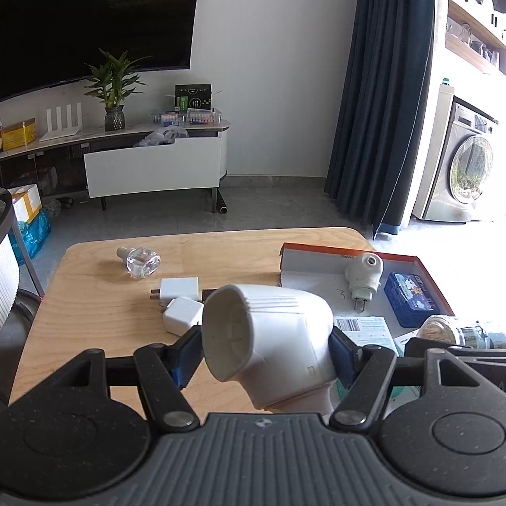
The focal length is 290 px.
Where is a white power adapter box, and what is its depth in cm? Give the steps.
Pixel: (183, 313)
Endpoints: (176, 335), (188, 298)
Size in the image = sqrt((188 - 176)^2 + (335 - 298)^2) = 39 px
Real size: about 4.5 cm
Distance = focal length * real size / size in the image = 290 * 4.5 / 39 = 33.5 cm
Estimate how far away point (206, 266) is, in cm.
43.9
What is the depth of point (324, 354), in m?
0.11
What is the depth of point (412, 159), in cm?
114.4
